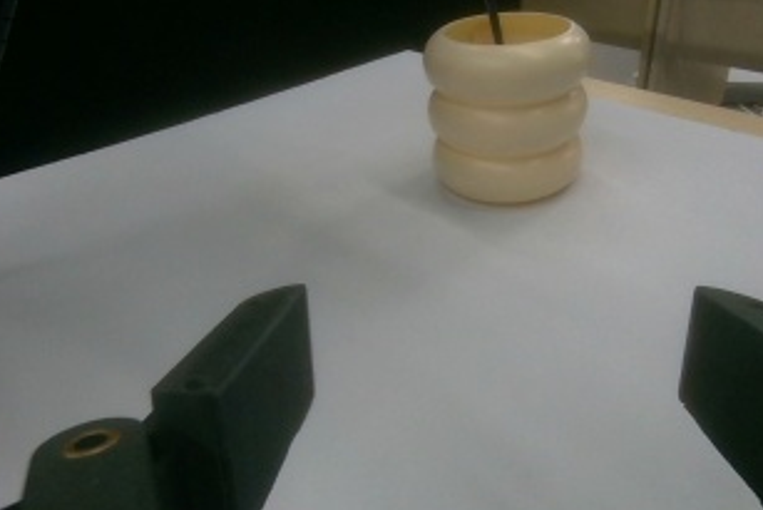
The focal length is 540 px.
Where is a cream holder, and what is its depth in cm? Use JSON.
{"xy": [508, 100], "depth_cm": 30.3}
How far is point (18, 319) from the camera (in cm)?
29.0
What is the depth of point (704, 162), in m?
0.379
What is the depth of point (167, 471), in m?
0.067
